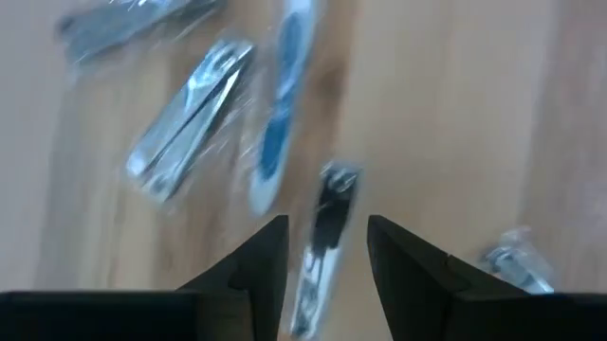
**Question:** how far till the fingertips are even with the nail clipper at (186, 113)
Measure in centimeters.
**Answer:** ~4.4 cm.

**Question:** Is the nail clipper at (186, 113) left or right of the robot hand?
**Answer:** Left.

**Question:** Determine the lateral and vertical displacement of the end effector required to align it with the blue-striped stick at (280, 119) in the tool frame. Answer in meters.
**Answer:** 0.022 m left and 0.031 m up.

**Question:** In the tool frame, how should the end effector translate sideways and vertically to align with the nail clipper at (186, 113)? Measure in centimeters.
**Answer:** 6.5 cm left and 3.4 cm up.

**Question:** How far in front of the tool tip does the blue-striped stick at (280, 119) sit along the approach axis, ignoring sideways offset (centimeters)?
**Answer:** ~4.3 cm.

